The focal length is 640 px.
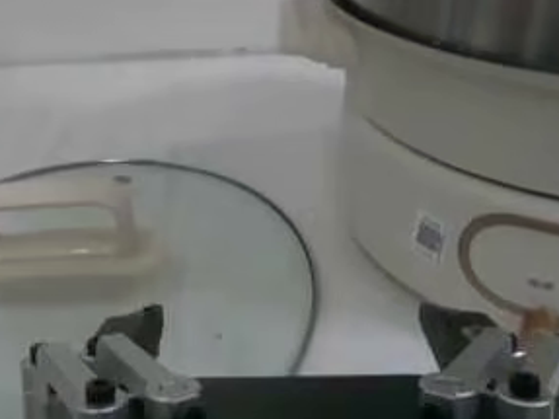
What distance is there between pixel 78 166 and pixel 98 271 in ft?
0.537

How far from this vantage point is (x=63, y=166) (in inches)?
19.12

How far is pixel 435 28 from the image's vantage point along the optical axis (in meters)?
0.269

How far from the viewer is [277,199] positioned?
447 millimetres

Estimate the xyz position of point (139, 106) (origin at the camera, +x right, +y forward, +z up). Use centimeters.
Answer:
(-12.9, 57.9, 9.5)

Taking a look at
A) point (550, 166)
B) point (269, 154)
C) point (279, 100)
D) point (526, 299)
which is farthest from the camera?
point (279, 100)

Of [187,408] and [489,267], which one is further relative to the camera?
[489,267]

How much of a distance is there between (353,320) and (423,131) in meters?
0.110

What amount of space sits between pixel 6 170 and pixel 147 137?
113mm

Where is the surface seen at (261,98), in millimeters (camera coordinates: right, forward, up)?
(-17, 584, 103)

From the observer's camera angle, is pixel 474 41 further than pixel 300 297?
No

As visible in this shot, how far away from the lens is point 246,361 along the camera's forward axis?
325 millimetres

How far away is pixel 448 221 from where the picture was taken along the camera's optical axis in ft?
1.020

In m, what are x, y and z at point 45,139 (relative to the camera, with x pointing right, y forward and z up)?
(-0.197, 0.528, 0.059)

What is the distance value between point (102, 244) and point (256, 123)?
0.227 m

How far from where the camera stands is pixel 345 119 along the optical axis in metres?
0.375

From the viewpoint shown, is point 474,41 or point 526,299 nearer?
point 474,41

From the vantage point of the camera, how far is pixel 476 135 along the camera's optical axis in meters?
0.282

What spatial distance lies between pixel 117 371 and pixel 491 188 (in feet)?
0.627

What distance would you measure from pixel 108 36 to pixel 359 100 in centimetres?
40.6

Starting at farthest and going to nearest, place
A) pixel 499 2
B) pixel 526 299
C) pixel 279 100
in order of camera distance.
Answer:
pixel 279 100, pixel 526 299, pixel 499 2

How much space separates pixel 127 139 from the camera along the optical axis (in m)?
0.525

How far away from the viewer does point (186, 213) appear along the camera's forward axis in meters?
0.430
